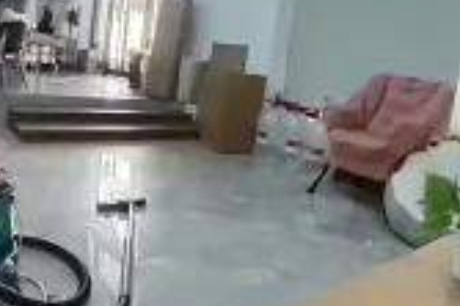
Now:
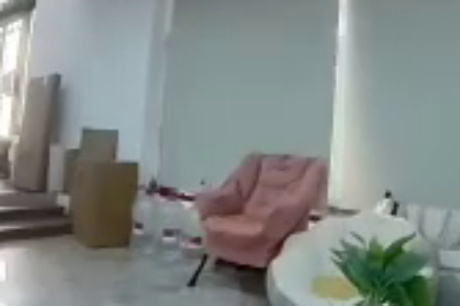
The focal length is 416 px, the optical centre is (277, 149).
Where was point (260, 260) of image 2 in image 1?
[380, 173]
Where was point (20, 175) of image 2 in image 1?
[151, 84]
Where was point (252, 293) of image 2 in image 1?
[367, 205]
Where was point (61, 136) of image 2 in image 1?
[192, 49]
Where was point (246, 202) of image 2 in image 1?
[370, 119]
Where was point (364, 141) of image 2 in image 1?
out of view
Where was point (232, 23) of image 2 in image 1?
out of view
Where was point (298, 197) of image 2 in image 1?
[423, 117]
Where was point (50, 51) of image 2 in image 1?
out of view
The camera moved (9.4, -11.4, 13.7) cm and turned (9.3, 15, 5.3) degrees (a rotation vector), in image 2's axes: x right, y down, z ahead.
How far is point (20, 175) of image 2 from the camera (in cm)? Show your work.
Same point in image 1: (151, 84)
Lens distortion: too large to triangulate
Estimated depth ≈ 412.0 cm
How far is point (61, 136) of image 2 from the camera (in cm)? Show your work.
Same point in image 1: (192, 49)
Lens distortion: too large to triangulate
Estimated depth ≈ 416.2 cm
